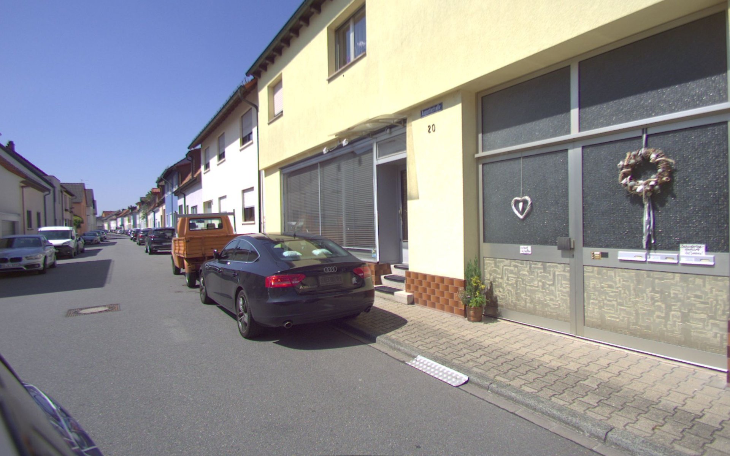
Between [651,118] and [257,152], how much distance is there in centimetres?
1219

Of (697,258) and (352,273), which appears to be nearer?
(697,258)

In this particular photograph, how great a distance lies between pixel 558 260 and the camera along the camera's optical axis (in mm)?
4652

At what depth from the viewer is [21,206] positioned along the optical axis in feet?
77.5

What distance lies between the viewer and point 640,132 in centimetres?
392

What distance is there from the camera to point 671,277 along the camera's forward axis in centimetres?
372

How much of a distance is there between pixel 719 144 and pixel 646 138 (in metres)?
0.57

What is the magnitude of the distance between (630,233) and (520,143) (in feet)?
5.58

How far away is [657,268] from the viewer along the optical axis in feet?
12.5

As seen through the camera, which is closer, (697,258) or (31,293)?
(697,258)

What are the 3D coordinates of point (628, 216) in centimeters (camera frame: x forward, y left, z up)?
(408, -290, 11)

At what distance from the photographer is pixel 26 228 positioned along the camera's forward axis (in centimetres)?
2519

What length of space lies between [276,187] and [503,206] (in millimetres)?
8203

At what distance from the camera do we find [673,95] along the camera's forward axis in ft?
12.1

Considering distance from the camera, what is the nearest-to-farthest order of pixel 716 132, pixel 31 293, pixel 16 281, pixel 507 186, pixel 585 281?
1. pixel 716 132
2. pixel 585 281
3. pixel 507 186
4. pixel 31 293
5. pixel 16 281

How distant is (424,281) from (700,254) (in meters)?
3.57

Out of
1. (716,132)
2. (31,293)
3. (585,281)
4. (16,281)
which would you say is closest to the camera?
(716,132)

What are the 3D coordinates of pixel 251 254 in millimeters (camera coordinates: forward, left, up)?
(5476, 1553, -382)

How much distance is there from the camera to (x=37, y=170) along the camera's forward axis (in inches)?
1563

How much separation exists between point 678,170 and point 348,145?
5854mm

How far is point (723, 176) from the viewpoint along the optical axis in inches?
134

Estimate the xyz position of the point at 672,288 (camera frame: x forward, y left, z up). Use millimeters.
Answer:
(3715, -3071, -592)
